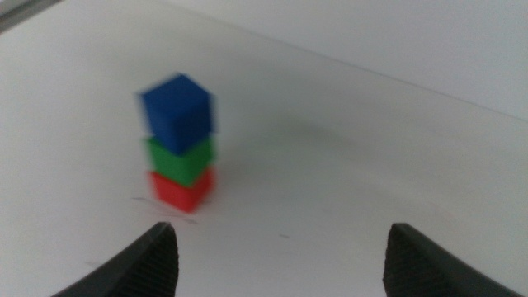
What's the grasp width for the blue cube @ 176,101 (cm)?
About 6.5 cm
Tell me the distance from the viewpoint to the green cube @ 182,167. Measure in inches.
About 14.5 in
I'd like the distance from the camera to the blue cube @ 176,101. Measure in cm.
About 34.0 cm
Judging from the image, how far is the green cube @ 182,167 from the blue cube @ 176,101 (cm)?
About 6.7 cm
